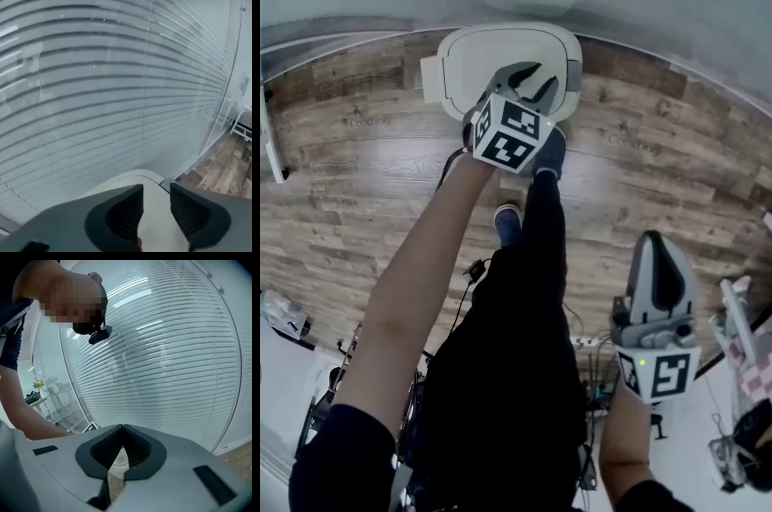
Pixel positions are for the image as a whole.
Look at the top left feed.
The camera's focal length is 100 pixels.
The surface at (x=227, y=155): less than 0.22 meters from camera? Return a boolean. false
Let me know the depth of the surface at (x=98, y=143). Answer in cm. 19.9 centimeters, roughly.
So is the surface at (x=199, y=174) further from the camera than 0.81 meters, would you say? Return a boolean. false
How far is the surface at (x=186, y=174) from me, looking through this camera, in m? Its depth is about 0.520 meters.
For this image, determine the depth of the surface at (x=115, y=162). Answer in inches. About 9.6 inches.
